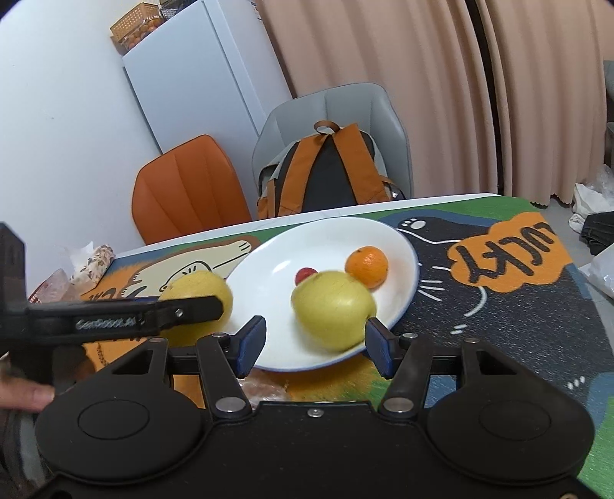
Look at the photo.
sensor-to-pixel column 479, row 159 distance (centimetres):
129.5
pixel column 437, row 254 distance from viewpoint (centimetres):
30.4
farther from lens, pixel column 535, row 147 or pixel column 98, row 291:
pixel column 535, row 147
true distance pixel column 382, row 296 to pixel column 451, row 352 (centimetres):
18.6
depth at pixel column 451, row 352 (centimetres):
8.5
